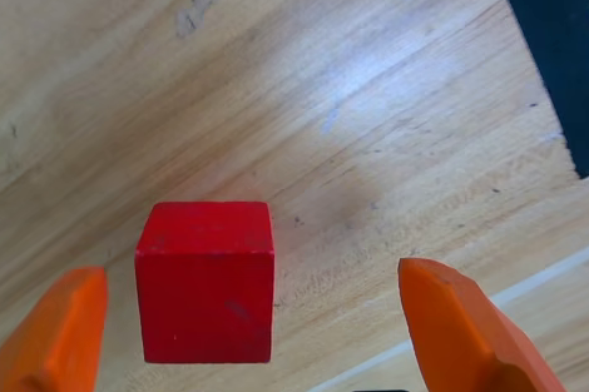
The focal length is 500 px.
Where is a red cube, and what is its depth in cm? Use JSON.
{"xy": [206, 279], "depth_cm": 14.1}
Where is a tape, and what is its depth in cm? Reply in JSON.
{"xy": [563, 50], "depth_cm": 14.9}
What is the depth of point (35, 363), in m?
0.096
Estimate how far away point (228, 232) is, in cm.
14.9
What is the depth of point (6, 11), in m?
0.148
